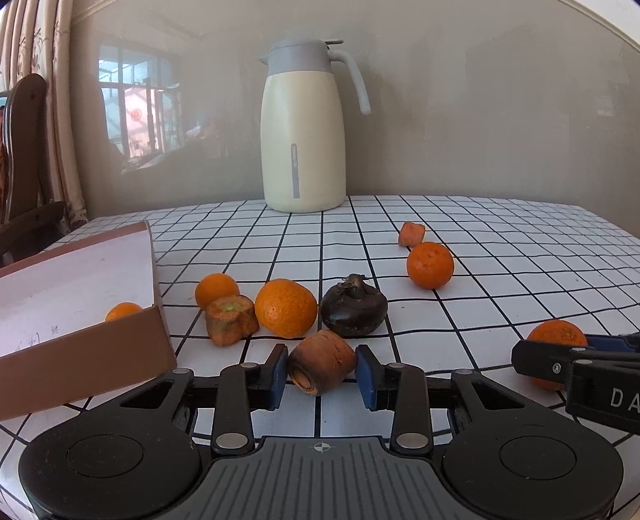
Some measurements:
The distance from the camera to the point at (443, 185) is 56 centimeters.
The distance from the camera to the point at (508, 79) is 46 centimeters.
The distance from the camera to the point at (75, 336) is 12 centimeters.
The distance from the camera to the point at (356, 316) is 18 centimeters.
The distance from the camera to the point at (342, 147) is 45 centimeters.
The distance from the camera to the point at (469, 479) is 4 centimeters.
